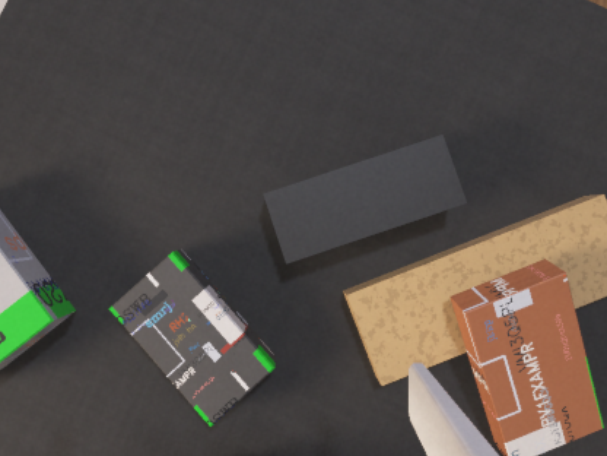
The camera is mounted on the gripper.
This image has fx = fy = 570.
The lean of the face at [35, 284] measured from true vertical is 1 degree.
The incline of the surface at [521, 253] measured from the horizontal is 0 degrees.
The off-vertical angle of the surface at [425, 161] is 90 degrees.
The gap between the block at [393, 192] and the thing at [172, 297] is 34 millimeters.
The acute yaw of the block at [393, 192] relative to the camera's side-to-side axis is 18 degrees.
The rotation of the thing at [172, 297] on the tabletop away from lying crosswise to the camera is 48 degrees.
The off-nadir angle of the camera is 2 degrees.
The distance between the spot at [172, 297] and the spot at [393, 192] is 107 millimeters.
